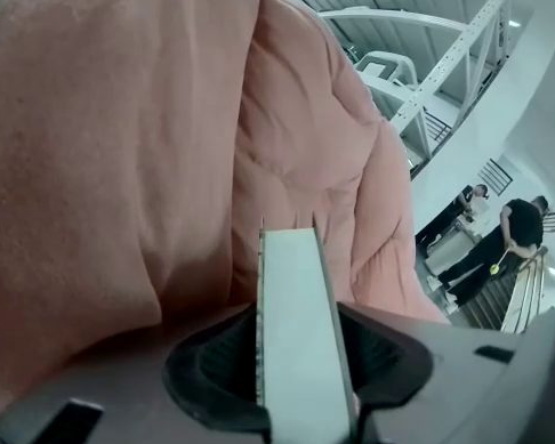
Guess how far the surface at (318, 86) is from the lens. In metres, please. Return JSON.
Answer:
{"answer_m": 0.158}
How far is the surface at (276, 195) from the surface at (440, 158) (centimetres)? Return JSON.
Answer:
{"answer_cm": 99.7}
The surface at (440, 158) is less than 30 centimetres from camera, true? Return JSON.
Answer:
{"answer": false}
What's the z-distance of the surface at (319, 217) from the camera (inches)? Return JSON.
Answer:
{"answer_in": 12.3}
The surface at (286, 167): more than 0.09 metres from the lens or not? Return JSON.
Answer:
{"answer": true}
